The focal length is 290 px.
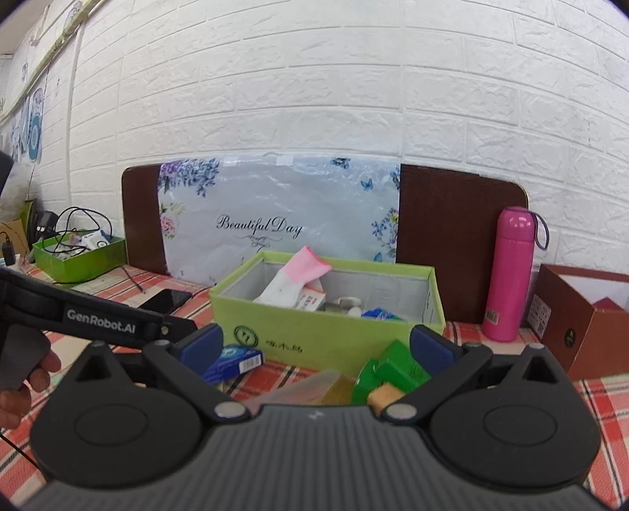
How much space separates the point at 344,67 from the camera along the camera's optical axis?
1.320 feet

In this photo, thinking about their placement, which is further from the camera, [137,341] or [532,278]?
[532,278]

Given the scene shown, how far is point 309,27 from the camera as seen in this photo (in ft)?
1.289

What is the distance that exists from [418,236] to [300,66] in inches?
13.54

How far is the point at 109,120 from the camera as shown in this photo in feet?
1.903

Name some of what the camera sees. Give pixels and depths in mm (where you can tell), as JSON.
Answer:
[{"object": "light green open box", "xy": [322, 334], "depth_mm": 311}, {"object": "blue carton", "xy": [232, 363], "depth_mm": 291}, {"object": "tan block", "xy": [385, 395], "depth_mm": 204}, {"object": "pink bottle", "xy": [511, 275], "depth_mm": 343}, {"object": "green packet", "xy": [389, 374], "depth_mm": 232}, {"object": "brown open box", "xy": [582, 315]}]

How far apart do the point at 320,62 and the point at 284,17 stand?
0.422 ft

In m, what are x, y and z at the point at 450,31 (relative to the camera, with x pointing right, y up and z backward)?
(0.218, 0.363, -0.329)

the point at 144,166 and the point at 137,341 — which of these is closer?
the point at 137,341

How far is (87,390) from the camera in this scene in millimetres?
47

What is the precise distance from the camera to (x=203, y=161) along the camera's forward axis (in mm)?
506

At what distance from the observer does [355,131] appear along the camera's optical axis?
432mm

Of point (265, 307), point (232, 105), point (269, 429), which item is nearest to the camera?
point (269, 429)

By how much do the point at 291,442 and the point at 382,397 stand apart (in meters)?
0.184

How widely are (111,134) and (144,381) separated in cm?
80.1

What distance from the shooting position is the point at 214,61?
459 millimetres

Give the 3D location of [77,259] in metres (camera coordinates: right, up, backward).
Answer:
(-0.552, -0.009, -0.511)

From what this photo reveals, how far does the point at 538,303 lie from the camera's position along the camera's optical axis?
1.215ft
